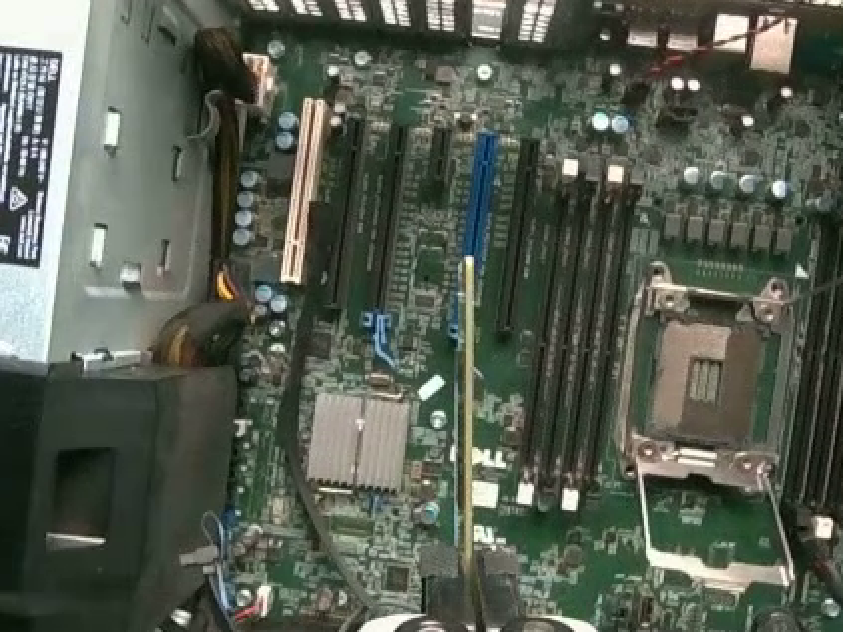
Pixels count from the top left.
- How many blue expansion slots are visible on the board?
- There is one blue expansion slot.
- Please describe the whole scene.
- An open computer case reveals a green motherboard fitted with expansion slots, memory slots, a finned silver heatsink and a processor socket with its metal lever frame. A grey metal housing with a label and a black plastic part occupy the left side, with dark cables running beside them. Part of a gripper is visible at the bottom edge, with a thin yellowish rod extending upward over the board.
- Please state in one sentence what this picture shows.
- The picture shows the interior of a desktop computer, with a green circuit board viewed from above and part of a gripper at the bottom edge.
- Please work out how wide the silver heatsink at <359, 441> is. Report lengths in cm.
- 4.5 cm
- What's the distance to the silver heatsink at <359, 441> from the camera position? Report lengths in cm.
- 37.0 cm
